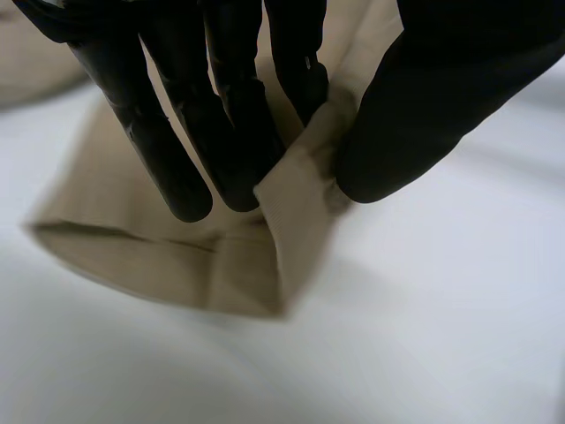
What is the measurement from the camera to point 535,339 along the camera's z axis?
21.9 cm

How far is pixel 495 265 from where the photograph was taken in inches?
9.33

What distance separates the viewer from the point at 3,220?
24.6cm

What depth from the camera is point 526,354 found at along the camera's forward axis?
21.6 cm

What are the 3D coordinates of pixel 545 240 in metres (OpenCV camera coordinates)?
(0.183, 0.018, 0.240)

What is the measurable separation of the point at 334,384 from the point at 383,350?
38mm

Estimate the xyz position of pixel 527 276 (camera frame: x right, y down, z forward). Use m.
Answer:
(0.165, 0.042, 0.233)

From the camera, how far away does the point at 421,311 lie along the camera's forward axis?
22.7 cm

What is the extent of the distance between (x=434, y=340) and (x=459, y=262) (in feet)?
0.185

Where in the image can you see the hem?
(177,266)

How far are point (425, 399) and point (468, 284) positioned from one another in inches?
3.14

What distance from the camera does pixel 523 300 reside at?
0.747 feet

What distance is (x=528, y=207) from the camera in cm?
24.8

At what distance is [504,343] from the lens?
0.720 ft

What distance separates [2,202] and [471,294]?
0.339 m
